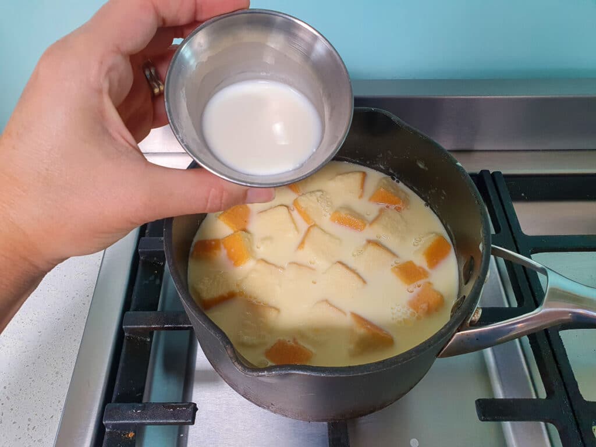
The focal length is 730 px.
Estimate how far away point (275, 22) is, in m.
0.359
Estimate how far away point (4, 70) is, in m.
0.469
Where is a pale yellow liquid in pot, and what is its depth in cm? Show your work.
Pixel: (324, 280)
Edge pixels: (191, 288), (455, 262)
Apparent size = √((455 − 191)² + (288 − 262)²) = 265 px
Physical size ≈ 15.0 cm
Distance = focal length × physical size ÷ apparent size = 730 × 15.0 ÷ 265 = 41.3 cm
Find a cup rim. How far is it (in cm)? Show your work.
Pixel: (233, 173)
Edge pixels: (239, 10), (268, 187)
Apparent size = √((268 − 239)² + (187 − 10)²) = 179 px
Physical size ≈ 8.1 cm
Distance = focal length × physical size ÷ apparent size = 730 × 8.1 ÷ 179 = 33.0 cm
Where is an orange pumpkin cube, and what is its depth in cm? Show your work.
Pixel: (288, 353)
Edge pixels: (265, 351), (312, 354)
Apparent size = √((312 − 265)² + (354 − 351)²) = 47 px
Physical size ≈ 2.4 cm
Distance = focal length × physical size ÷ apparent size = 730 × 2.4 ÷ 47 = 37.3 cm
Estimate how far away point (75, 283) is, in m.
0.439
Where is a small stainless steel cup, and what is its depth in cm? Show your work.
Pixel: (257, 61)
Edge pixels: (168, 74), (350, 90)
Apparent size = √((350 − 168)² + (90 − 74)²) = 183 px
Physical size ≈ 9.1 cm
Distance = focal length × physical size ÷ apparent size = 730 × 9.1 ÷ 183 = 36.3 cm
